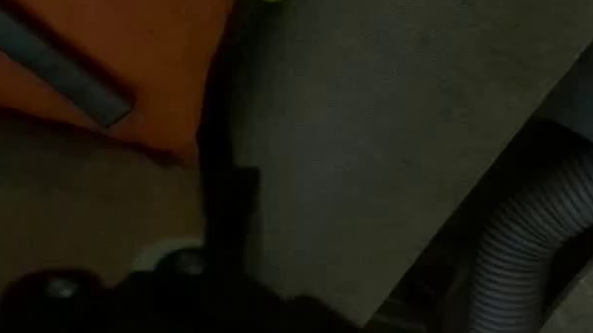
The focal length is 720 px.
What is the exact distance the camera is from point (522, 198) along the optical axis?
1.138m

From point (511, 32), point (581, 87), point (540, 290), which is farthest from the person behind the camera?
point (540, 290)

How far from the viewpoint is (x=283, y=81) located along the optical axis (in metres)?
0.890

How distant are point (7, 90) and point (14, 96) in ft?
0.035

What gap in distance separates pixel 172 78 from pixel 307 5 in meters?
0.191

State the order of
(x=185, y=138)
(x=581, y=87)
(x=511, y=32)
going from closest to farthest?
(x=511, y=32)
(x=185, y=138)
(x=581, y=87)

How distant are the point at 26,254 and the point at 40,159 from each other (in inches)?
4.48

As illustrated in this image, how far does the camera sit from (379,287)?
950 millimetres

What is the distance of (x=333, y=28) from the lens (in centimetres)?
82.8

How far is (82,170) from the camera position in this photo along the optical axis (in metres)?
0.820

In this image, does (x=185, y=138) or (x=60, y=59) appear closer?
(x=60, y=59)

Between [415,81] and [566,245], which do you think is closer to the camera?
[415,81]

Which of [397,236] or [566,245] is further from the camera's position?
[566,245]

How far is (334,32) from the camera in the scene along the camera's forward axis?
0.828 m

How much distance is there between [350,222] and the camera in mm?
876

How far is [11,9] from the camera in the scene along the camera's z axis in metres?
0.714

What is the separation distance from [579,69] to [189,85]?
54.9 centimetres

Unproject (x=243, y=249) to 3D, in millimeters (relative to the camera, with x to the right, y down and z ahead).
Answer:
(-9, 15, 129)

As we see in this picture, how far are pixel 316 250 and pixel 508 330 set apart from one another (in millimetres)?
453

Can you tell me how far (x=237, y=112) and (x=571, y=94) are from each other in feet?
1.607

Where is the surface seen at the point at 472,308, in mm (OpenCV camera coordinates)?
(293, 236, 1210)

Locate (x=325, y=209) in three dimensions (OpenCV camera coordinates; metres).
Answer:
(0.035, 0.052, 0.875)

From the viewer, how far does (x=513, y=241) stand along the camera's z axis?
1.142 metres
